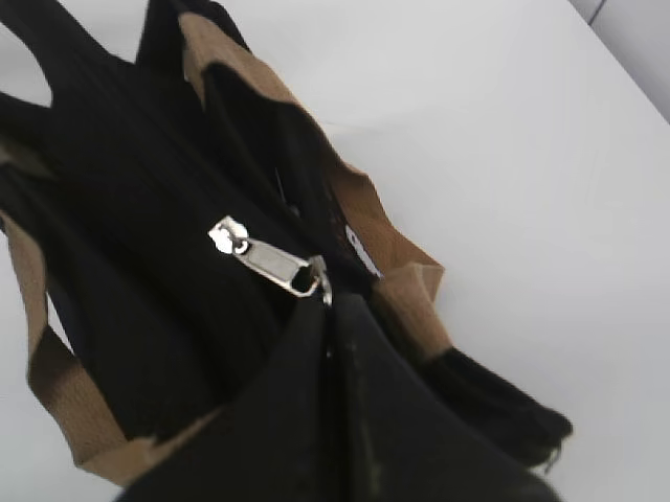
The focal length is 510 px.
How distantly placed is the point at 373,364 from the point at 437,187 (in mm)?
264

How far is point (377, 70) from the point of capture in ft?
1.26

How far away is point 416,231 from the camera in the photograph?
32.8 cm

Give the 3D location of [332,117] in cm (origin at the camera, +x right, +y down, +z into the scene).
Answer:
(-0.4, -8.2, 36.9)

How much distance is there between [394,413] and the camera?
0.241 feet

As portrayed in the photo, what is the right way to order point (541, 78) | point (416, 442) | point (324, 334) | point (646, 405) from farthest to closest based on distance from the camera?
point (541, 78) > point (646, 405) > point (324, 334) > point (416, 442)

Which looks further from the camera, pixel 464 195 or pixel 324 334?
pixel 464 195

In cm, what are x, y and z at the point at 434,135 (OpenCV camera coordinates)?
(6.7, -6.7, 35.6)

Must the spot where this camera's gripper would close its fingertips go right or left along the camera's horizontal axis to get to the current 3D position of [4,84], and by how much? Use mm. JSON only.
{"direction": "left", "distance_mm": 258}

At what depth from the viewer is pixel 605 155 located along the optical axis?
1.112ft

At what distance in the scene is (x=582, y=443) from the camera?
272 mm

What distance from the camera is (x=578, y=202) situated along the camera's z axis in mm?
327

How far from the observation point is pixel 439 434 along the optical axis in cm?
6.8

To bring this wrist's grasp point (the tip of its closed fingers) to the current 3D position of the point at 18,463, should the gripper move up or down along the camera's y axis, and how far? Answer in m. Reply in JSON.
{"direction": "down", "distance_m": 0.104}

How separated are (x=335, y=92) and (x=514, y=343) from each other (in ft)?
0.70

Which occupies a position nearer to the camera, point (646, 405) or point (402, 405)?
point (402, 405)

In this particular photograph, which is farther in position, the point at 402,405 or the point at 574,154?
the point at 574,154

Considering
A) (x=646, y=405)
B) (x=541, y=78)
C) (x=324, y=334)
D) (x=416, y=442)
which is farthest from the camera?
(x=541, y=78)

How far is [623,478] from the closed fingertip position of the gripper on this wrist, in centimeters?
22.9

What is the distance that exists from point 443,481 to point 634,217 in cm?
31.7

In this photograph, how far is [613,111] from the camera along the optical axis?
353 mm

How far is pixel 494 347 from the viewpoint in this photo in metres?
0.29

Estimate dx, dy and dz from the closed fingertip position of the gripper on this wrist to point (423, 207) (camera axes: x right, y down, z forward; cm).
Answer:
(5.7, -4.1, 21.3)

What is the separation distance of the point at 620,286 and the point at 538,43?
7.41 inches

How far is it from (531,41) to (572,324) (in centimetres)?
21.3

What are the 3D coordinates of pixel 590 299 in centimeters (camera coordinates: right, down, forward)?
(14.8, 4.0, 30.2)

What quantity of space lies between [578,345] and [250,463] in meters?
0.28
